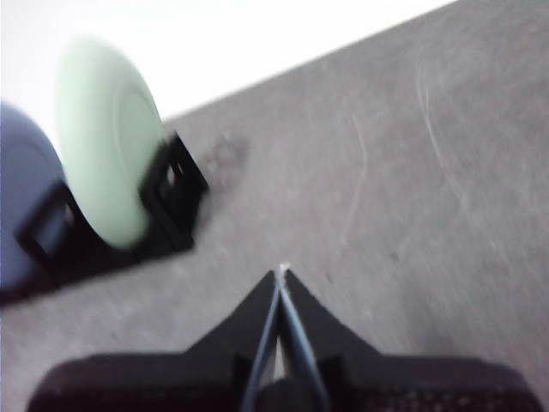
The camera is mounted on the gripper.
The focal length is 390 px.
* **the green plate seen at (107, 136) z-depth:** 0.32 m
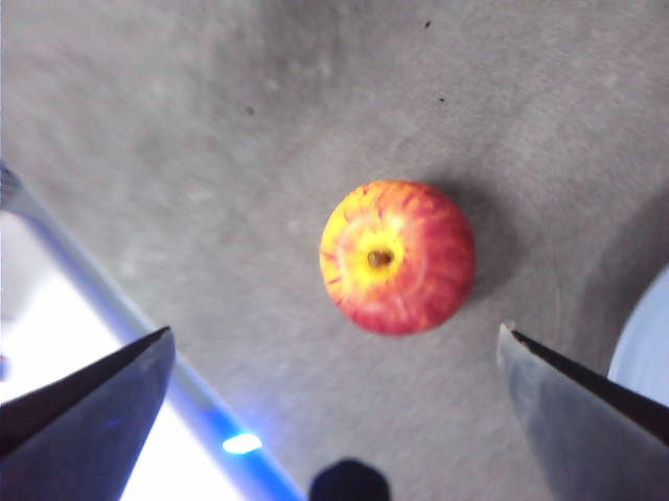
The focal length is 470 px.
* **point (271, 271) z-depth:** 0.29 m
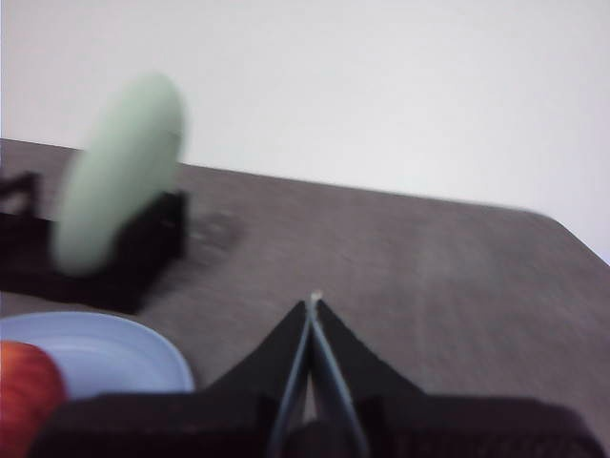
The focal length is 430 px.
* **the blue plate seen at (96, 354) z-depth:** 0.33 m
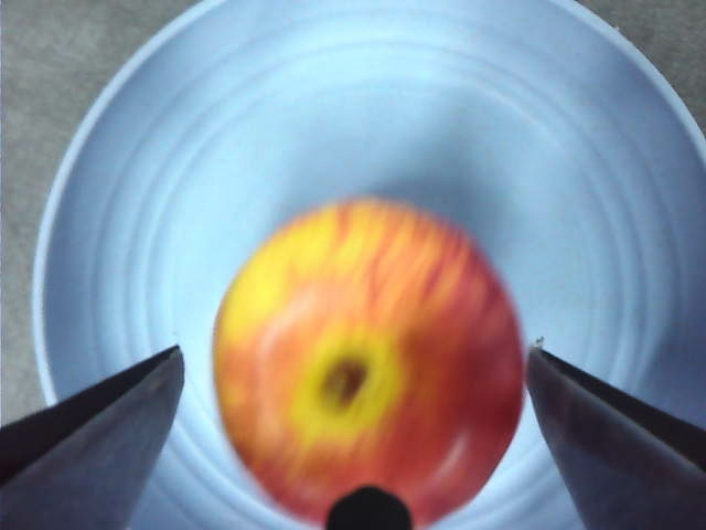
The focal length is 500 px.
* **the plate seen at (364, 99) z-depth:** 0.16 m
